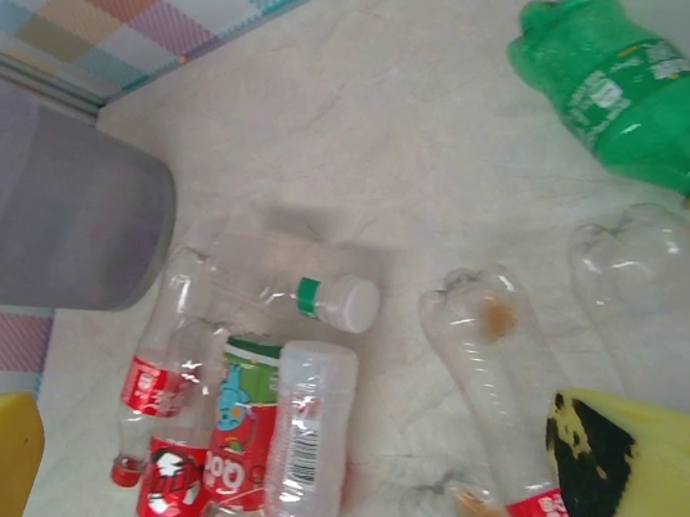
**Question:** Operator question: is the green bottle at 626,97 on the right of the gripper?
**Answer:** Yes

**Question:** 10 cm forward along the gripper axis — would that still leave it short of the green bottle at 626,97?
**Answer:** Yes

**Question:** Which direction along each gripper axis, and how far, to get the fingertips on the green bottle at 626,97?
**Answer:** Right 16.4 cm, up 2.1 cm and forward 18.0 cm

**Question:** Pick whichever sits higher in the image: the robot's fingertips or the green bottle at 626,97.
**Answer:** The green bottle at 626,97

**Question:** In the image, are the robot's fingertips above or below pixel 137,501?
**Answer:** Above

